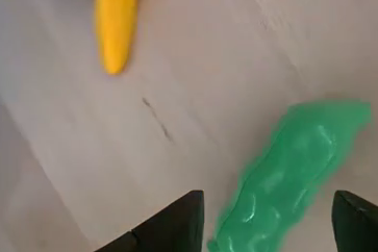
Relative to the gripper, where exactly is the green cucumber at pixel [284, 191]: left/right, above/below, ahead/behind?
The fingertips need to go 1 centimeter to the right, 0 centimeters up and 1 centimeter forward.
